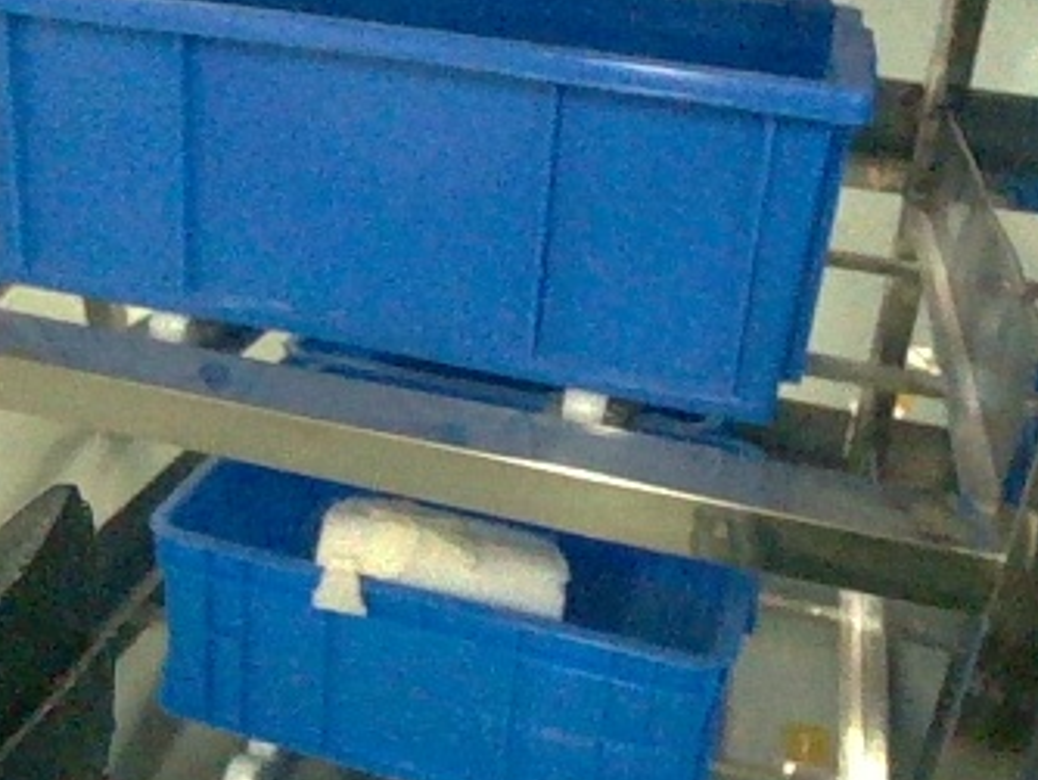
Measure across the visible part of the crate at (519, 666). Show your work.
Real span ≈ 40.9 cm
Edges: (162, 577), (720, 716)
Span in pixels = √((720 - 162)² + (716 - 577)²) = 575 px
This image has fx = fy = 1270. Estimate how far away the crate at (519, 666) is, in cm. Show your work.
Depth = focal length · real span / span in pixels = 1270 · 40.9 / 575 = 90.3 cm
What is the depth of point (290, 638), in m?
0.91
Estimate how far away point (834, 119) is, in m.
0.55
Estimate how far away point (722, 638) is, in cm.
84.7
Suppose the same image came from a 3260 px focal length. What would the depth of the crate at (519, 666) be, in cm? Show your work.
Depth = focal length · real span / span in pixels = 3260 · 40.9 / 575 = 231.9 cm
